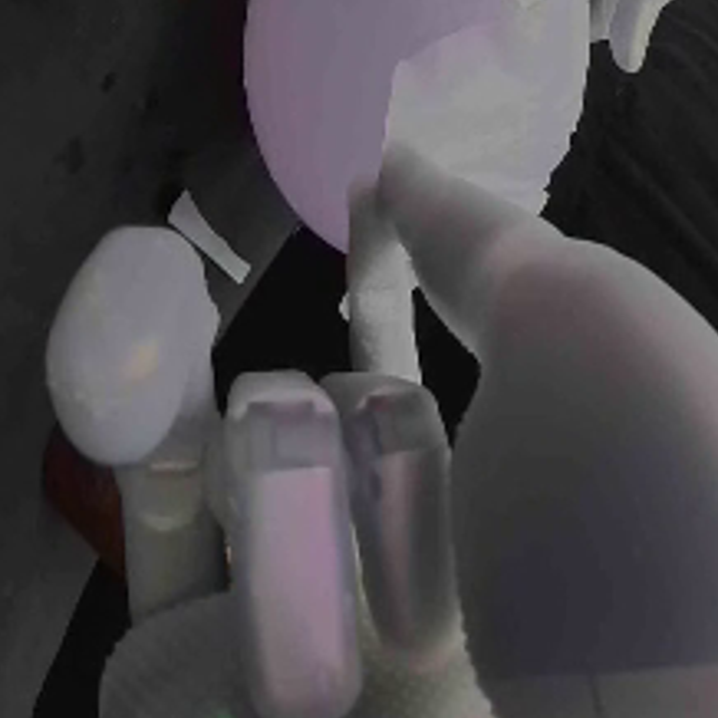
[INFO] the point at (x=215, y=186) camera range (inches): 10.4
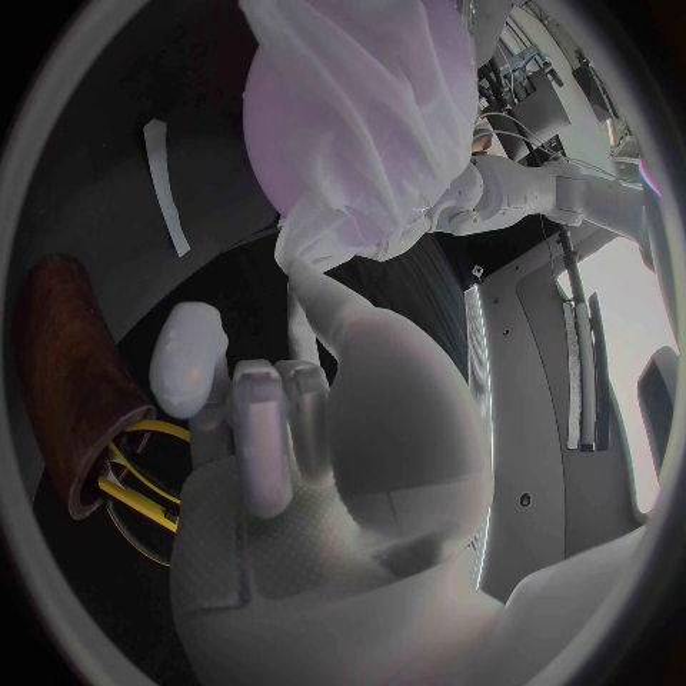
[INFO] the point at (x=229, y=159) camera range (inches): 5.5
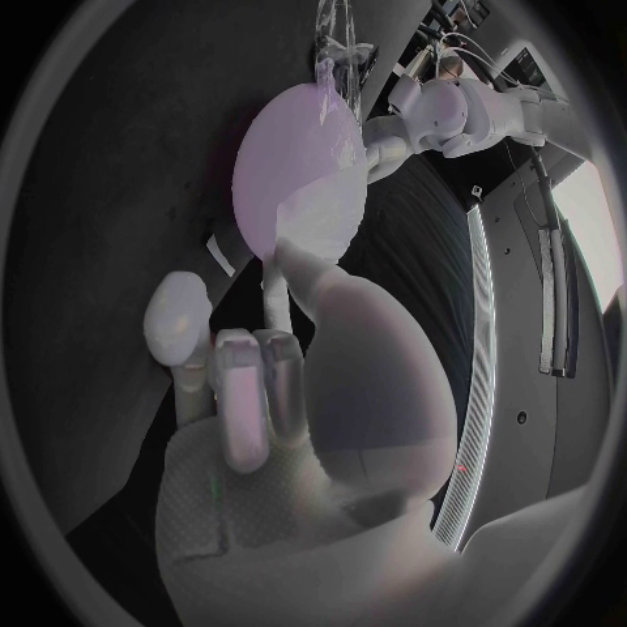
[INFO] the point at (x=389, y=214) camera range (inches): 41.4
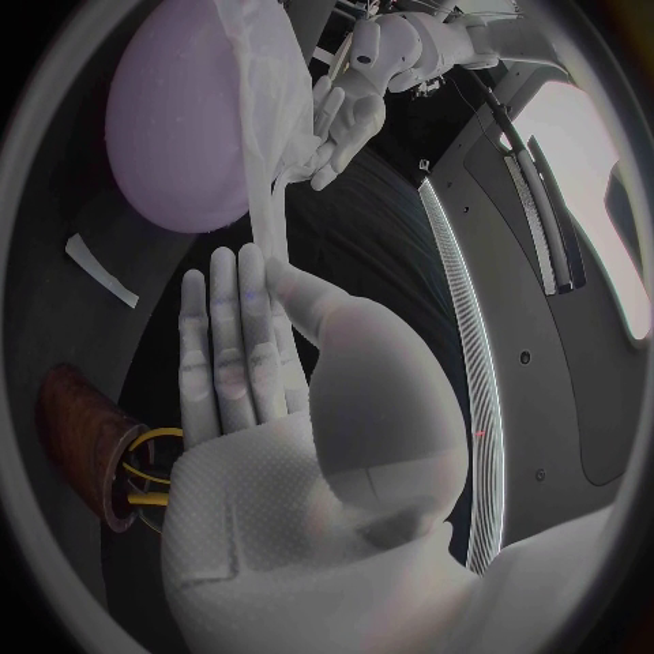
[INFO] the point at (x=161, y=274) camera range (inches): 8.6
